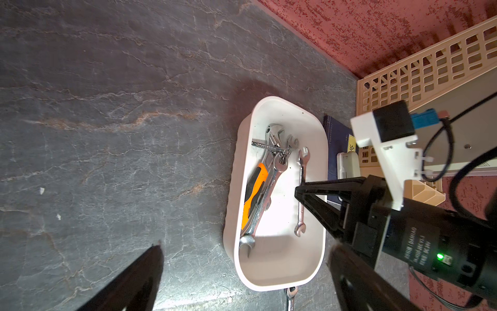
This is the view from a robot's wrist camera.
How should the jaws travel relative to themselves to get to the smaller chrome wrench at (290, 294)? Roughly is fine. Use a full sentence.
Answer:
The displacement from the fingertips to the smaller chrome wrench at (290, 294) in the end-effector frame is 8 cm to the right, 26 cm down and 11 cm forward.
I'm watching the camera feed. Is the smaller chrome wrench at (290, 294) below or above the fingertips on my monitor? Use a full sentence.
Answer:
The smaller chrome wrench at (290, 294) appears below the fingertips in the shot.
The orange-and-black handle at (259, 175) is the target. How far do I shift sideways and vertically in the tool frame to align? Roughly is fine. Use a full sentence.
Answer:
The gripper should go 2 cm to the right and 8 cm down.
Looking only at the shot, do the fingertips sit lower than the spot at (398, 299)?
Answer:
No.
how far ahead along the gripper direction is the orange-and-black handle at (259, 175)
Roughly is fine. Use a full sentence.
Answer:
Along the tool axis, the orange-and-black handle at (259, 175) sits beyond the tool tip by 19 cm.
